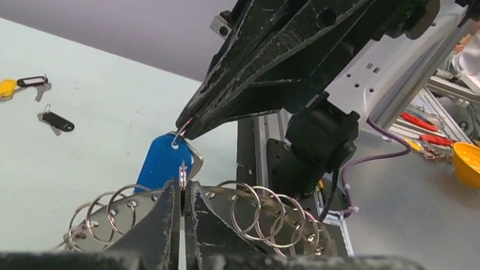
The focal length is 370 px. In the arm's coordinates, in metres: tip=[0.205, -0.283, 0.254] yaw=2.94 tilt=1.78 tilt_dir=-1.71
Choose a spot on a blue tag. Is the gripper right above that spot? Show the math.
Blue tag: at (166, 156)
Going straight down, the gripper lands: below the picture
Error right in the picture ~ -0.006 m
Error up in the picture ~ 0.027 m
Picture right, in the arm's axes = (cos(yaw), sin(yaw)) = (cos(2.94), sin(2.94)) = (-0.980, 0.200)
Picture up, in the arm's axes = (-sin(yaw), cos(yaw)) = (-0.200, -0.980)
Move = error right * picture right + error up * picture up = -0.006 * (-0.980, 0.200) + 0.027 * (-0.200, -0.980) = (0.000, -0.028) m
New position = tip + move = (0.205, -0.283) + (0.000, -0.028) = (0.205, -0.311) m
Distance to move = sqrt(0.000**2 + (-0.028)**2) = 0.028 m
Lined up (within 0.02 m)? 0.028 >= 0.02, so no
